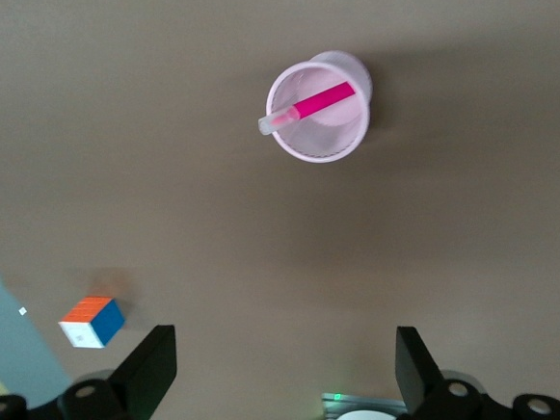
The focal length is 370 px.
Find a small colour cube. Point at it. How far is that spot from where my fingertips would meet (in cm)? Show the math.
Where the fingertips would meet: pixel (288, 334), depth ~ 16.4 cm
Small colour cube: pixel (93, 321), depth ~ 61.2 cm
Forward = object depth - fingertip depth = 61.2 - 16.4 = 44.8 cm
Right of the fingertips ~ -34.9 cm
Down from the fingertips ~ 15.0 cm
Straight-line distance = sqrt(forward**2 + right**2 + down**2) = sqrt(44.8**2 + (-34.9)**2 + 15.0**2) = 58.7 cm
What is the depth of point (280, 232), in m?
0.51
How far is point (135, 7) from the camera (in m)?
0.40
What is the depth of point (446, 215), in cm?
44.6
